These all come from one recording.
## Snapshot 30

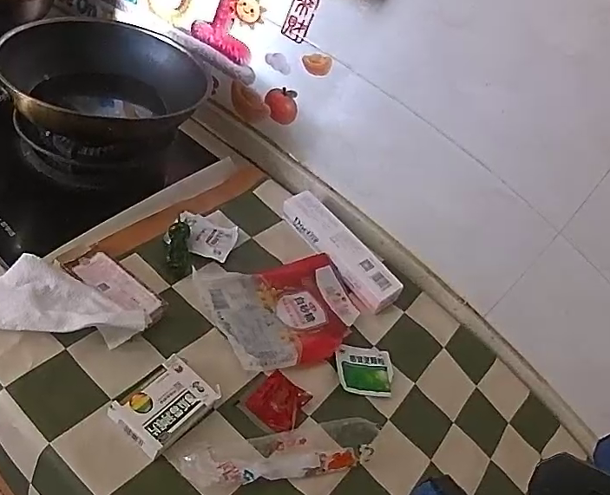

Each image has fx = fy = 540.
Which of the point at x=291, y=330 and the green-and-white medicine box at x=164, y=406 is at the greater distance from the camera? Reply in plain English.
Checking the point at x=291, y=330 against the green-and-white medicine box at x=164, y=406, the farther from the camera turns out to be the point at x=291, y=330.
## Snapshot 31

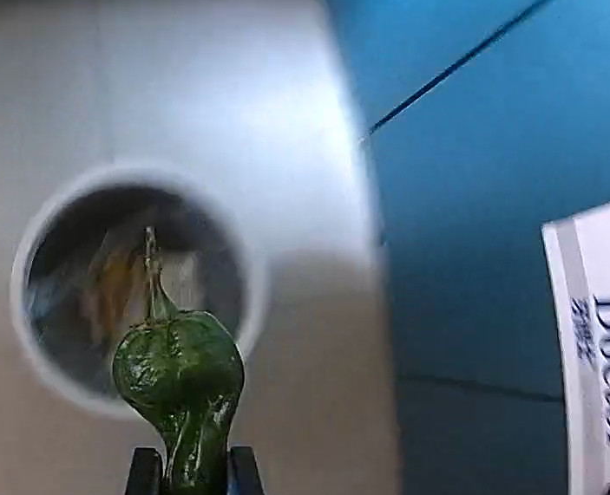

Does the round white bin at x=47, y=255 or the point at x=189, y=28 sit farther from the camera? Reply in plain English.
Of the round white bin at x=47, y=255 and the point at x=189, y=28, the more remote from the camera is the point at x=189, y=28.
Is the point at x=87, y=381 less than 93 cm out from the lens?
Yes
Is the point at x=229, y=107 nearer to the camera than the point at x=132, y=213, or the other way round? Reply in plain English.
Of the point at x=132, y=213 and the point at x=229, y=107, nearest the camera position is the point at x=132, y=213.
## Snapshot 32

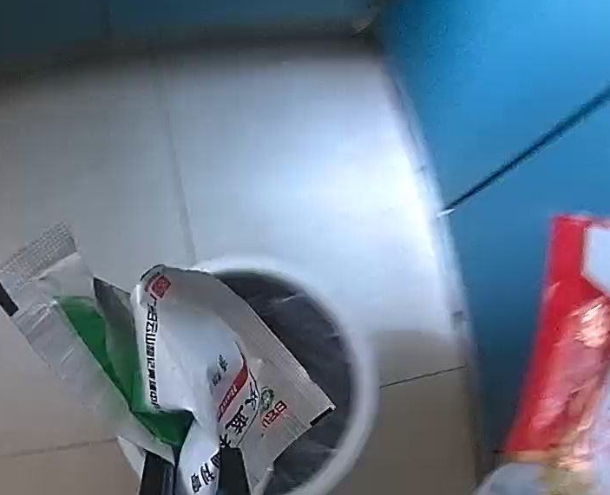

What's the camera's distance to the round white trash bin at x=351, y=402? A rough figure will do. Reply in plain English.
The round white trash bin at x=351, y=402 lies at roughly 50 cm from the camera.
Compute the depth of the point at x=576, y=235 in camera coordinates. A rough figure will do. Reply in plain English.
The distance from the camera to the point at x=576, y=235 comes out to 22 cm.
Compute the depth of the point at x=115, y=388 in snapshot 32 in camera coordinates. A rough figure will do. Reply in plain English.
Looking through the camera, the point at x=115, y=388 in snapshot 32 is about 12 cm away.
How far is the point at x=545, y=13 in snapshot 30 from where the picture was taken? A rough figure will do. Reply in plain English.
The estimated depth of the point at x=545, y=13 in snapshot 30 from the camera is 56 cm.
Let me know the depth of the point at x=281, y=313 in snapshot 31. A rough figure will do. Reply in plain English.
Relative to the camera, the point at x=281, y=313 in snapshot 31 sits at a depth of 81 cm.
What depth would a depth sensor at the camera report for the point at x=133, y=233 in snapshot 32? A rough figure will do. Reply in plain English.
The point at x=133, y=233 in snapshot 32 sits 76 cm from the camera.
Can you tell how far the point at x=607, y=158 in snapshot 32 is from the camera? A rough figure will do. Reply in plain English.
The camera sees the point at x=607, y=158 in snapshot 32 at a depth of 43 cm.
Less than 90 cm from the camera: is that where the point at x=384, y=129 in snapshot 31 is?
Yes
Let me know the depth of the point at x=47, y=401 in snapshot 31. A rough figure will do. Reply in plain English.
Judging by eye, the point at x=47, y=401 in snapshot 31 is 67 cm from the camera.
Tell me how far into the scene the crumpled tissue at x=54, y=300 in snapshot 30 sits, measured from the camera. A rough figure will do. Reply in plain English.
From where the picture was taken, the crumpled tissue at x=54, y=300 in snapshot 30 is about 51 cm away.
